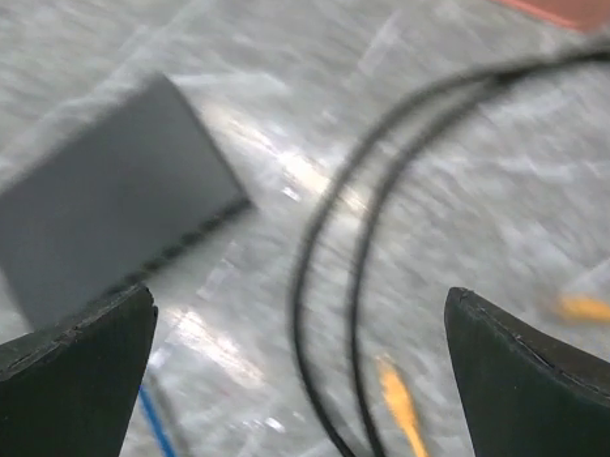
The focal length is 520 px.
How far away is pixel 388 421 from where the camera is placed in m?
0.297

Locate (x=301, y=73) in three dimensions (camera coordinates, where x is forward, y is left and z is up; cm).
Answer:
(33.7, 0.3, 10.1)

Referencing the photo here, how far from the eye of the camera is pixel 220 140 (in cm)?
34.0

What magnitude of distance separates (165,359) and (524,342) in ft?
0.885

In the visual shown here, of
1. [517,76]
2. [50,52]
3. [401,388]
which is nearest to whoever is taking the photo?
[401,388]

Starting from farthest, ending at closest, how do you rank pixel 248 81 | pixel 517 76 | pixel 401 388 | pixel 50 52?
pixel 50 52
pixel 248 81
pixel 517 76
pixel 401 388

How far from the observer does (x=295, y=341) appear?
1.020 ft

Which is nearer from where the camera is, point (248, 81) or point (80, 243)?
point (80, 243)

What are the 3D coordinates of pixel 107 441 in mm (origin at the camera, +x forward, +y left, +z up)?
(117, 45, -49)

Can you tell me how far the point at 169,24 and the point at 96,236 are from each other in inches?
6.15

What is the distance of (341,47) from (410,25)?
0.151 feet

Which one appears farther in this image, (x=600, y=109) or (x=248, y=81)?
(x=248, y=81)

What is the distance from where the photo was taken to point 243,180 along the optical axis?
0.334 m

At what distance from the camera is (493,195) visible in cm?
30.5

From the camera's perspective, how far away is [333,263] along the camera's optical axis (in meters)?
0.316

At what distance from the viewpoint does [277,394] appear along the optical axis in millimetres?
311

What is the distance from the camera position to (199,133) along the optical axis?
31.9 cm

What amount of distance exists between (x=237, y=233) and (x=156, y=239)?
5.0cm

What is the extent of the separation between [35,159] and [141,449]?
0.210 m

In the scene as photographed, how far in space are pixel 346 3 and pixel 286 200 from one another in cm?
13.6

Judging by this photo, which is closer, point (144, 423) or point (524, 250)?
point (524, 250)

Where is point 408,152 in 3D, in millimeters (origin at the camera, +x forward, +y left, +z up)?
(317, -64, 47)

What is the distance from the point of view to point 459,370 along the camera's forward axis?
0.452 feet
